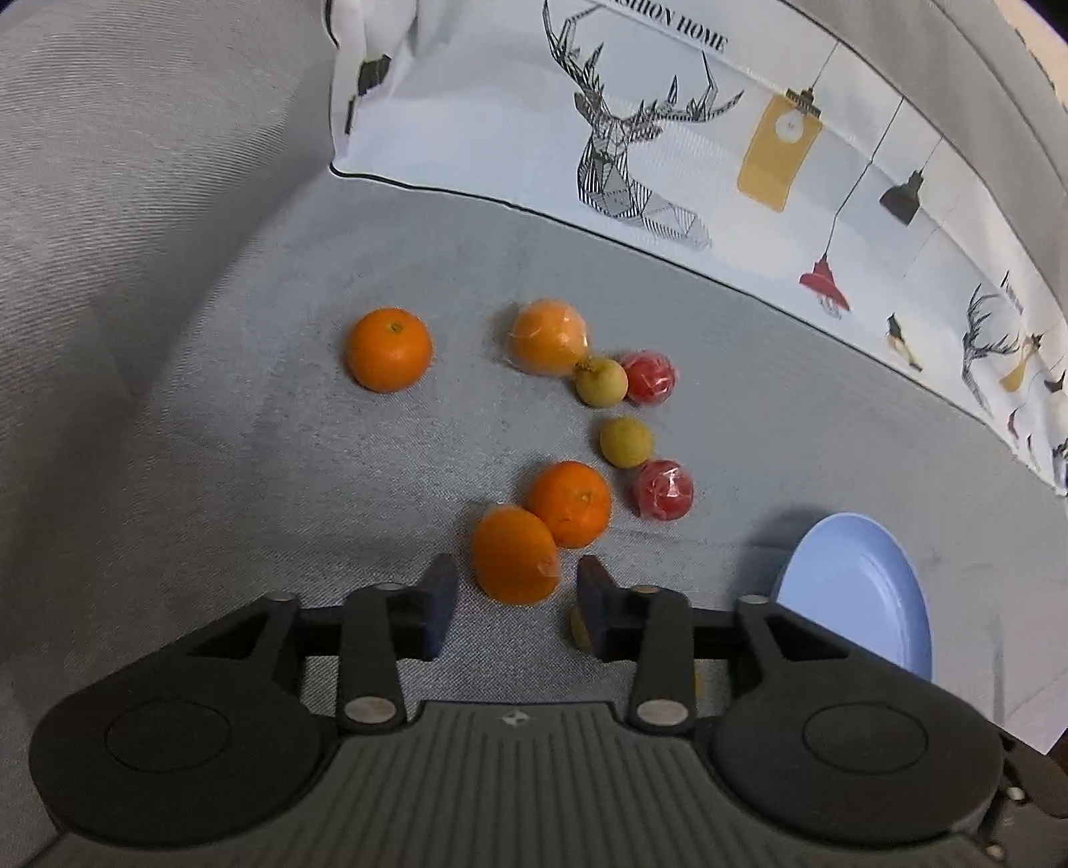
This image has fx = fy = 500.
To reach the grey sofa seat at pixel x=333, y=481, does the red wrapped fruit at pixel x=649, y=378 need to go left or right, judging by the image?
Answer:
left
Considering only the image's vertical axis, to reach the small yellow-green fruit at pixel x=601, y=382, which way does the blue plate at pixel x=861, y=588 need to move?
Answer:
up
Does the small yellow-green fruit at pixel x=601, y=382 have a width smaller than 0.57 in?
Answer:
no
